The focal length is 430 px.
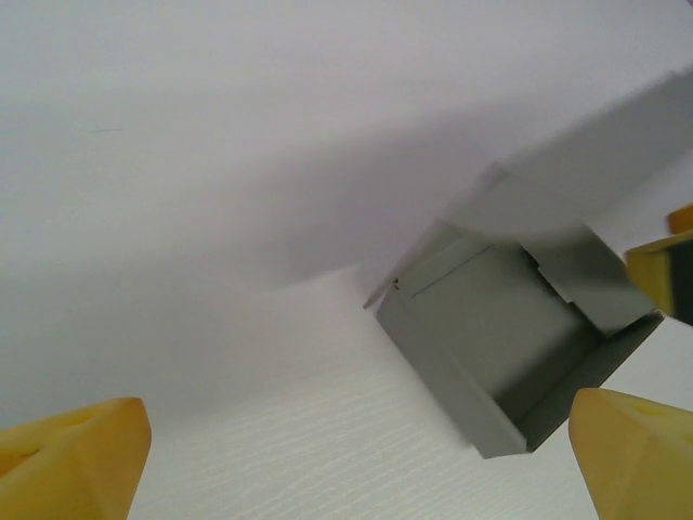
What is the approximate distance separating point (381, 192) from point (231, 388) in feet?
0.549

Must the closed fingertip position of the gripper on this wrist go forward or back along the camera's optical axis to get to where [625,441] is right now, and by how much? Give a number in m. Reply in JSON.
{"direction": "back", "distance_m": 0.018}

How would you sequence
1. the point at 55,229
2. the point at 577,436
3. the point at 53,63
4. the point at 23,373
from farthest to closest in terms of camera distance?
the point at 53,63, the point at 55,229, the point at 23,373, the point at 577,436

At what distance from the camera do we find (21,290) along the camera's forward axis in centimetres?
21.5

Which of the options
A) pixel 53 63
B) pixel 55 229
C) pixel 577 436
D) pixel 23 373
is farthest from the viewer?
pixel 53 63

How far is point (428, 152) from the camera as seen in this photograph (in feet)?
1.105

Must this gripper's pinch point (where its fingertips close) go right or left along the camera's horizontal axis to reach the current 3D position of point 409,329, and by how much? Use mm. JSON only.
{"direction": "right", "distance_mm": 36}

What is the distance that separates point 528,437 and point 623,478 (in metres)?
0.175

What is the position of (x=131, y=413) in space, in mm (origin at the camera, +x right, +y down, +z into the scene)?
(-45, 32, 89)

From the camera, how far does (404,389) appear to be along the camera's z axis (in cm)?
25.2

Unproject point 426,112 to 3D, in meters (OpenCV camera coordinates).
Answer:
(0.069, -0.124, 0.355)

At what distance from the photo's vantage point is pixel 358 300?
0.267 m

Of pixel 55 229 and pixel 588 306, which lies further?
pixel 588 306

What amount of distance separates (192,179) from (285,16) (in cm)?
18.1

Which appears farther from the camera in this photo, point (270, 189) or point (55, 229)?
point (270, 189)

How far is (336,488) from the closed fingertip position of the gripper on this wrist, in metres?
0.152

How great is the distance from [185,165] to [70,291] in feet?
0.332

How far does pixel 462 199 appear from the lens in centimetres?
32.6

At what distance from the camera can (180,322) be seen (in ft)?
0.757

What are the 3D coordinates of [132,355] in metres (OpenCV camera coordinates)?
(-0.109, 0.049, 0.217)

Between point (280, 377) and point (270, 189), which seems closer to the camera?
point (280, 377)

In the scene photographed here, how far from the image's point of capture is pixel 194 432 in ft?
0.693

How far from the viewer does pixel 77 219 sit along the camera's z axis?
0.237m

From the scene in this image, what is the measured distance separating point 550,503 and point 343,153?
0.856 ft

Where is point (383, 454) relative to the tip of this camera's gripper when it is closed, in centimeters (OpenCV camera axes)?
(2.0, 7.3, 14.0)

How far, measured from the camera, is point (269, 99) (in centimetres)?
31.2

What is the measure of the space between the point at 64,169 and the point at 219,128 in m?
0.097
